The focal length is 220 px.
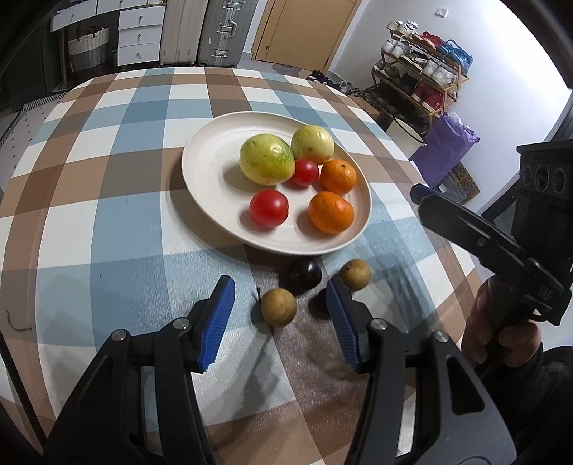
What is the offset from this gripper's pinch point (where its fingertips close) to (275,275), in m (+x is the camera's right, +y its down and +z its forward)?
(-0.005, 0.018, 0.092)

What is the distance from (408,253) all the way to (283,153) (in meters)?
0.248

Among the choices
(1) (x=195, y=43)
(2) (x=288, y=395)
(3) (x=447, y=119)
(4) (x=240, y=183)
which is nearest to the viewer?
(2) (x=288, y=395)

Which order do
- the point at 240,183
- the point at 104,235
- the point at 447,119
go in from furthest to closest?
1. the point at 447,119
2. the point at 240,183
3. the point at 104,235

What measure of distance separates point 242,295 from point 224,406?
0.109 m

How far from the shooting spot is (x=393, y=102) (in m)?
1.744

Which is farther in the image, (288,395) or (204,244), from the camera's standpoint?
(204,244)

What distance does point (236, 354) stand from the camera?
6.52 inches

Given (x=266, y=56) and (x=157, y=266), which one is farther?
(x=266, y=56)

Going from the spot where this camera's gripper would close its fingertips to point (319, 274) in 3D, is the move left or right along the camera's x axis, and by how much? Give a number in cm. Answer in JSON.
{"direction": "right", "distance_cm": 3.9}

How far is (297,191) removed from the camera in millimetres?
292

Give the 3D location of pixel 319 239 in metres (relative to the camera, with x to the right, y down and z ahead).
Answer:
(0.045, 0.018, 0.257)

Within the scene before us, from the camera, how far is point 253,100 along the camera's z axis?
425mm

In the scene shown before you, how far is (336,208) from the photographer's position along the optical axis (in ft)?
0.781

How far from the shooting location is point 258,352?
172 millimetres

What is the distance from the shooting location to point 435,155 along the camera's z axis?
137.4 cm

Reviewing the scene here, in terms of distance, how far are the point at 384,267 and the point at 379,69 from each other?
90.17 inches

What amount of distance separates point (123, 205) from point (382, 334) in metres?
0.264

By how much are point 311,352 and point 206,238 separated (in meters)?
0.157

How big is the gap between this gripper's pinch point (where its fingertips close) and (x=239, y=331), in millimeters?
87

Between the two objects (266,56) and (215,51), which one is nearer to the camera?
(215,51)

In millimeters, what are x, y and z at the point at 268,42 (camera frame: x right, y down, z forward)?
(-160, -2433, 2206)

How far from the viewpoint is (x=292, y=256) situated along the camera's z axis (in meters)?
0.241

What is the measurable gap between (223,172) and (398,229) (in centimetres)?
28.7

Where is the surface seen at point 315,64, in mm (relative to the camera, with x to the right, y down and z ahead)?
(527, -2410, 2650)

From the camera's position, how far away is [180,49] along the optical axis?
1.433 m

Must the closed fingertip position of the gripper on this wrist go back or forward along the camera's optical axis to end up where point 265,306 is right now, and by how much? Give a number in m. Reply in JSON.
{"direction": "forward", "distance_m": 0.048}
